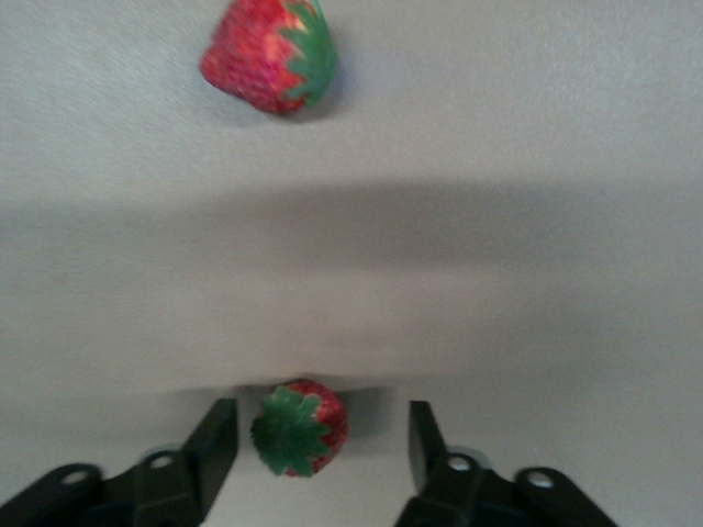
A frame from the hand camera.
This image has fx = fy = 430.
[request] Roughly how far is the point at 211,59 from the point at 330,91 in the actual scene, in cm?
[reply] 3.7
[request] Work out which of the point at 330,91 and the point at 120,436 is closer to the camera.
[reply] point at 330,91
[request] distance from camera to the point at 473,96, in cm?
[reply] 13.9
[request] Which object, the point at 154,190 or the point at 211,59, has more distance to the camera?
[reply] point at 154,190
